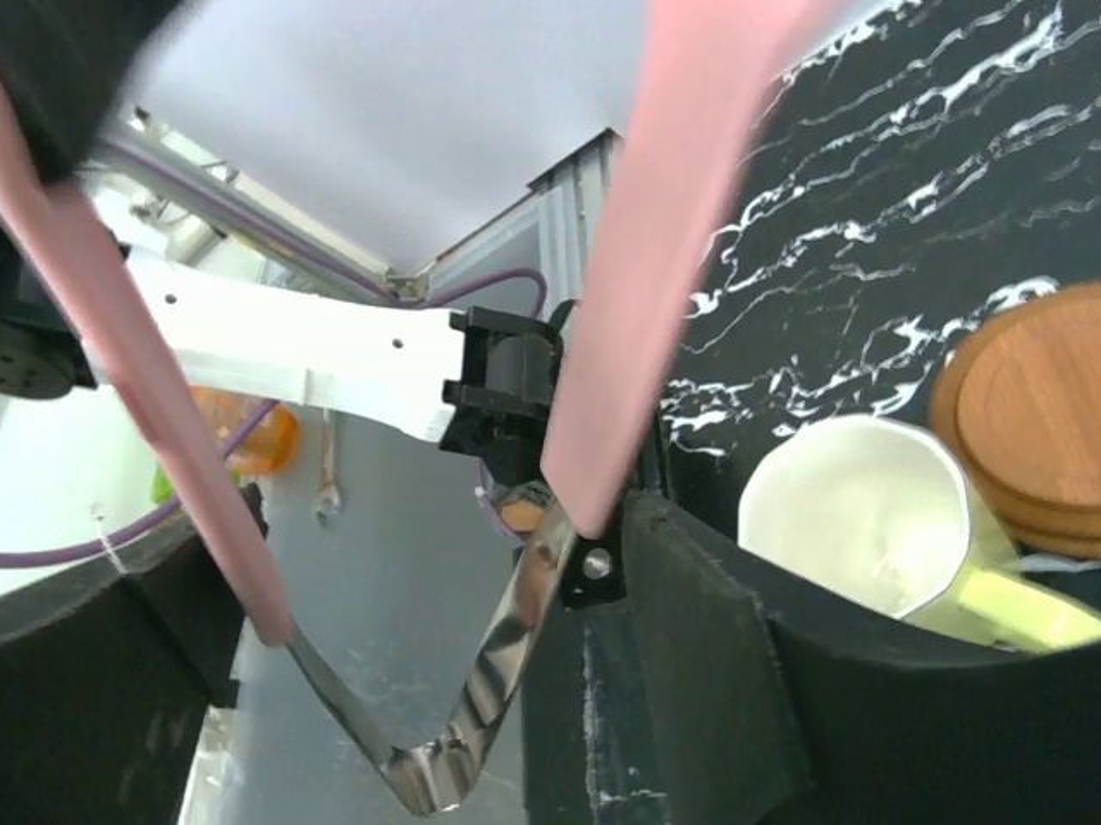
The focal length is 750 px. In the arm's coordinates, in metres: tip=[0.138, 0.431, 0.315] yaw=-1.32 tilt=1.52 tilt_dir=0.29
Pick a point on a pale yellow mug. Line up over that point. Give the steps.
Pale yellow mug: pixel (867, 516)
Going straight down, the gripper lands at: (930, 742)
Gap right in the image ~ 0.032 m (as if seen from straight overhead; perspective puts the point's pixel left of the landing spot)
Gap up in the image ~ 0.057 m
Image right, in the arm's axes = (cos(yaw), sin(yaw)) = (cos(-1.32), sin(-1.32)) = (0.248, -0.969)
Image up, in the arm's axes = (-sin(yaw), cos(yaw)) = (0.969, 0.248)
Move = gap right * image right + gap up * image up = 0.032 * (0.248, -0.969) + 0.057 * (0.969, 0.248) = (0.063, -0.017) m
Target = tip + move = (0.138, 0.431) + (0.063, -0.017) = (0.201, 0.414) m
Length of the move = sqrt(0.063**2 + (-0.017)**2) = 0.065 m
Already lined up (within 0.02 m)? 0.065 >= 0.02, so no
